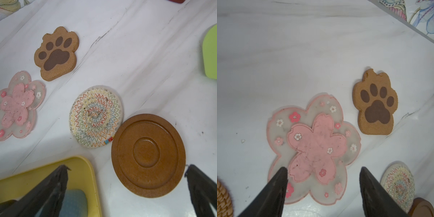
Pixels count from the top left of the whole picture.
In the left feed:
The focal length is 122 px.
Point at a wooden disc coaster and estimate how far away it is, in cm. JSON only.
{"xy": [148, 154], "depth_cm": 18.6}
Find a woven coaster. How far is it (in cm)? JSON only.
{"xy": [95, 116], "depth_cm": 21.9}
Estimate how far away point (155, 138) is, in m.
0.19
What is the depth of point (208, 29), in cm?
20.9
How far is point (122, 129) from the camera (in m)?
0.20
